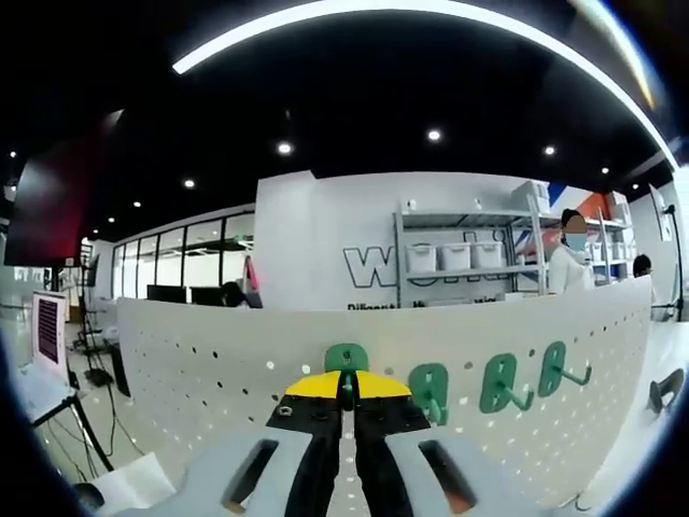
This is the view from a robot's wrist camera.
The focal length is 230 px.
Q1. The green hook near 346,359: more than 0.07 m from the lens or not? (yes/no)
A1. Yes

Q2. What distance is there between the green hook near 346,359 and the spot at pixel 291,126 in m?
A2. 2.80

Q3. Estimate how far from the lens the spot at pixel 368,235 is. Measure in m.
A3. 2.57

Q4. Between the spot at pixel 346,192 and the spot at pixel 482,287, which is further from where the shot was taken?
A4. spot at pixel 346,192

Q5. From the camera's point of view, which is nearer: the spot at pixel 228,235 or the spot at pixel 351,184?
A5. spot at pixel 351,184

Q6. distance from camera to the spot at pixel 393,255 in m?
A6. 2.51

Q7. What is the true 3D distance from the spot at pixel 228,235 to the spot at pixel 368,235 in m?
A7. 2.43

